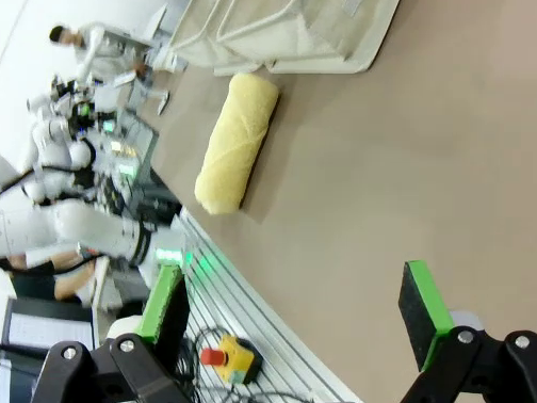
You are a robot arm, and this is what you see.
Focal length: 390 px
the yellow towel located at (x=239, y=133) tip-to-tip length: 22.1 centimeters.
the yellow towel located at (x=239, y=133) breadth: 8.0 centimeters.
